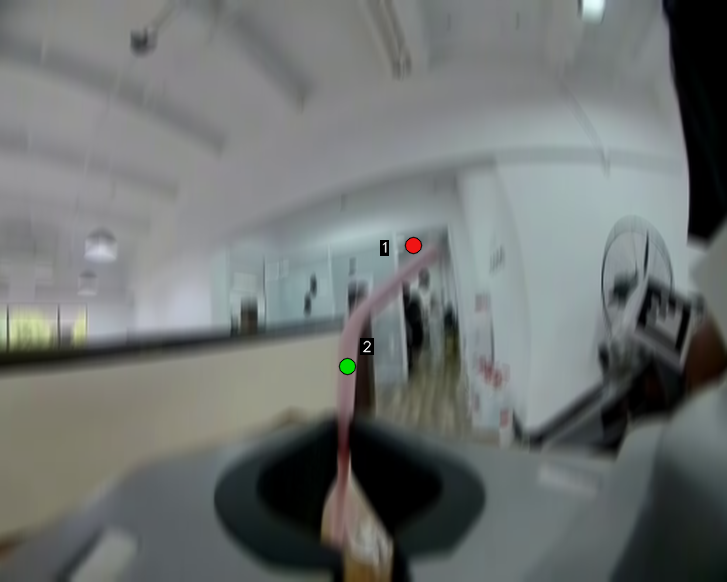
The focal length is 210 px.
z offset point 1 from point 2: 3.67 m
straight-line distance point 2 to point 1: 3.87 m
